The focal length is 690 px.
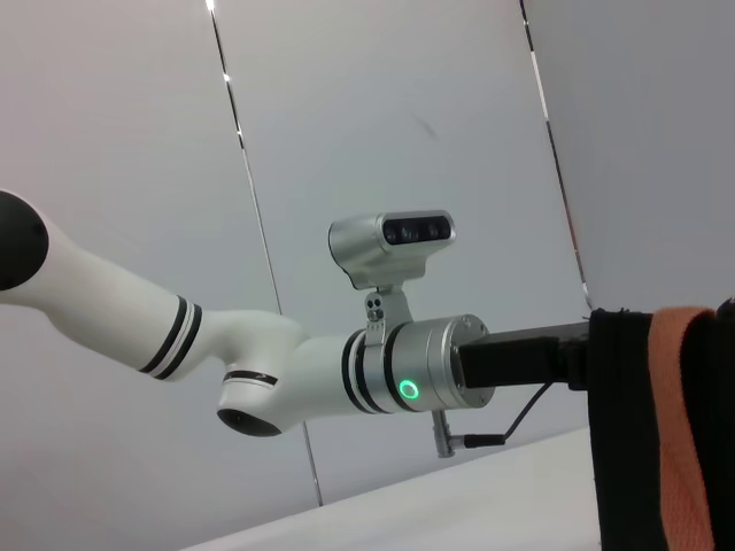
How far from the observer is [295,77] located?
2.901 ft

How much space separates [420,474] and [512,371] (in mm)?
511

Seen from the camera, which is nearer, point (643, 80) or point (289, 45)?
point (643, 80)

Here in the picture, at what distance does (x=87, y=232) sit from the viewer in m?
0.818

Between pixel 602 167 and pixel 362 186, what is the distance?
302 mm

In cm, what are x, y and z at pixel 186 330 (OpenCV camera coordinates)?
(-14.5, 4.1, 53.4)

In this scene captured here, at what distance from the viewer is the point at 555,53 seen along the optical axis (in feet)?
3.013

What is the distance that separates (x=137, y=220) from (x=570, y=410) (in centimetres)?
61.4

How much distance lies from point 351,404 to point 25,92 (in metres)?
0.577

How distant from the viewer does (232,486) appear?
2.728 ft

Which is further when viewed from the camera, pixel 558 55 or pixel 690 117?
pixel 558 55

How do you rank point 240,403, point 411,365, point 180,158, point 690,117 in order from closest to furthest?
point 411,365 → point 240,403 → point 690,117 → point 180,158

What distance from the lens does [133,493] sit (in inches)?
31.71

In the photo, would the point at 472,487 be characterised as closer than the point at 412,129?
Yes

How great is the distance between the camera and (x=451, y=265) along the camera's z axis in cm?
92.0

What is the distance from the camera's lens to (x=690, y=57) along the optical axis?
70.7 cm

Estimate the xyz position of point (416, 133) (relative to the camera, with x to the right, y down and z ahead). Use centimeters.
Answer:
(5.4, -18.9, 91.7)

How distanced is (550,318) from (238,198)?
446 millimetres

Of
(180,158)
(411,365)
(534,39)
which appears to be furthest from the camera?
(534,39)

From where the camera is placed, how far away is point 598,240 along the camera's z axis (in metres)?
0.912

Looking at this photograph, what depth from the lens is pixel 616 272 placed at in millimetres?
895

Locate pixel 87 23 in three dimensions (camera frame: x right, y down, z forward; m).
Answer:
(-0.340, -0.300, 0.830)

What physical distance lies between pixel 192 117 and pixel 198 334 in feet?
1.323
